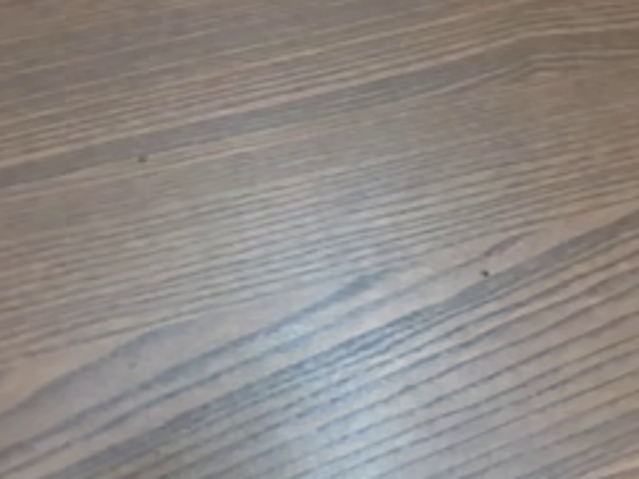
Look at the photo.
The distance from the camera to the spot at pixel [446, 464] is 38.0 cm.
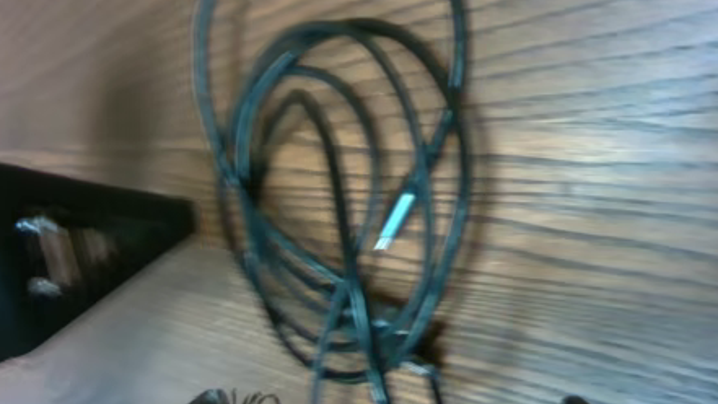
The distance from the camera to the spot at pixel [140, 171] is 30.7 cm.
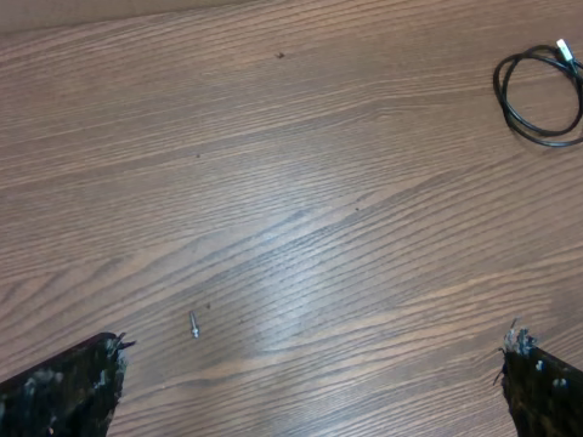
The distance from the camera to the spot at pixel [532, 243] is 42.1 cm.
